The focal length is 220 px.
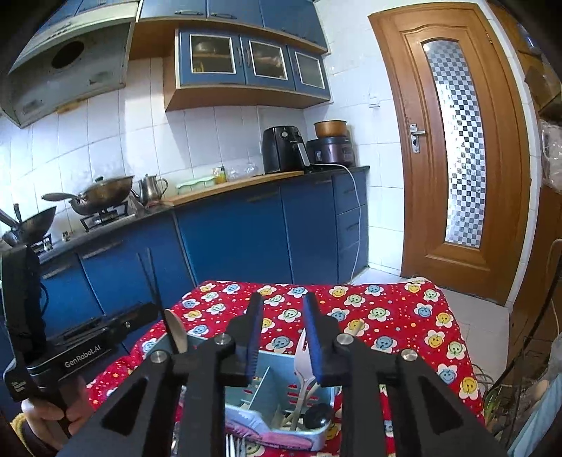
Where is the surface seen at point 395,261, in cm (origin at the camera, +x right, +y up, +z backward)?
(84.0, -12.3, -143.3)

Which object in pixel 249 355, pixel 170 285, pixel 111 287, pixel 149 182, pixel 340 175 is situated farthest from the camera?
pixel 340 175

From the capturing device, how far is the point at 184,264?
2.392ft

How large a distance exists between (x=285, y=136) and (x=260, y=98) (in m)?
0.355

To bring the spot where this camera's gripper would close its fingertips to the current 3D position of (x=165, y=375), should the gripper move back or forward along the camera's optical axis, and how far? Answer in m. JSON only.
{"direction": "back", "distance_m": 0.073}

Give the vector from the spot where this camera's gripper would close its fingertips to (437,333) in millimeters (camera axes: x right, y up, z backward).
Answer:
(251, -107, -130)

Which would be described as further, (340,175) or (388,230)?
(388,230)

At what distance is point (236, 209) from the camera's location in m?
0.819

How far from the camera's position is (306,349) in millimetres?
169

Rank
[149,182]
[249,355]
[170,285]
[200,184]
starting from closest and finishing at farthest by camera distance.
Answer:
[249,355]
[170,285]
[149,182]
[200,184]

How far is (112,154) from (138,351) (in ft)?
3.479

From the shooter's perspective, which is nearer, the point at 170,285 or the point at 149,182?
the point at 170,285

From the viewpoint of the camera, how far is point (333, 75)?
1.218 metres

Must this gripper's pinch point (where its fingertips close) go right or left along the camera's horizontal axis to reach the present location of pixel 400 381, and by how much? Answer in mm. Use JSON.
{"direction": "right", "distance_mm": 40}

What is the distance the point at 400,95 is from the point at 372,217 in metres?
0.904

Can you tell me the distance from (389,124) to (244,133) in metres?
0.963

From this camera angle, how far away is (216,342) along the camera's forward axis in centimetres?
7.3

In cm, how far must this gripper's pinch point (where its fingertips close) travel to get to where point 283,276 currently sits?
93.7

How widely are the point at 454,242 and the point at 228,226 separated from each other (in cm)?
131.1

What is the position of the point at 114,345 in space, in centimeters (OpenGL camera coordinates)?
(-13.0, -7.8, -11.6)

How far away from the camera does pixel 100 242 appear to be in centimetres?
51.1

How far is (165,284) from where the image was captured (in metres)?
0.688

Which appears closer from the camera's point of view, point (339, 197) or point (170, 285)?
point (170, 285)

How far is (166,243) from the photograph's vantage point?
26.39 inches

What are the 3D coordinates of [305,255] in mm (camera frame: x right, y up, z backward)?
(122, -60, -1130)

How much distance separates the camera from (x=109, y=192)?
0.618 metres
